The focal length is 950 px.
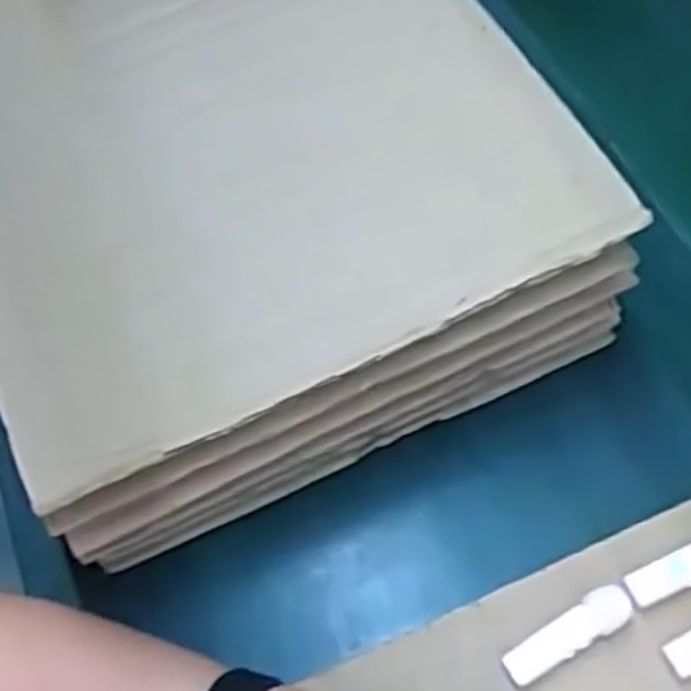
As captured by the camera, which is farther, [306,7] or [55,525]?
[306,7]

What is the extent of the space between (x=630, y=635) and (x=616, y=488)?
78mm

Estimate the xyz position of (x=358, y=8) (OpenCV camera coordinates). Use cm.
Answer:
(0.7, -18.5, 51.7)

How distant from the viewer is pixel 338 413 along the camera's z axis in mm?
441

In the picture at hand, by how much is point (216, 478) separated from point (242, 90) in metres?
0.227

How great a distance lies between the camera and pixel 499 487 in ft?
1.620

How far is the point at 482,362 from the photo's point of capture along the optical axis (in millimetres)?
464

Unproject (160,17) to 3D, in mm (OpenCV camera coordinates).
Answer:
(-107, -189, 547)

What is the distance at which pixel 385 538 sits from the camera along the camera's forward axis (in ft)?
1.609

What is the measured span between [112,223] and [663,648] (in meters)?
0.404

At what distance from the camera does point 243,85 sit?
534 millimetres

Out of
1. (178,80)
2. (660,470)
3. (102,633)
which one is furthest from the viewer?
(178,80)

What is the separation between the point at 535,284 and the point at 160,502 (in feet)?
0.650

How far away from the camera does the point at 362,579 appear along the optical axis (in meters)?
0.481

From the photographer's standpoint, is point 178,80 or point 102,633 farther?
point 178,80

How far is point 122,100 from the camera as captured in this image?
0.559 m

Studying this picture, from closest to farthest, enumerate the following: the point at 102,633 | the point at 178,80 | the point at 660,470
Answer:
the point at 102,633 → the point at 660,470 → the point at 178,80

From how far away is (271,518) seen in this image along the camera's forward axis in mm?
496

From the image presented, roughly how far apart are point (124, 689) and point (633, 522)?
0.256 metres

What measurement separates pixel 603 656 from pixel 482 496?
100 mm

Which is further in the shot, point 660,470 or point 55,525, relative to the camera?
point 660,470

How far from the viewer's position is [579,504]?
0.483 m

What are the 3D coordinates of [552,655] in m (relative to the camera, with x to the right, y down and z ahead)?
(0.095, 0.143, 0.434)
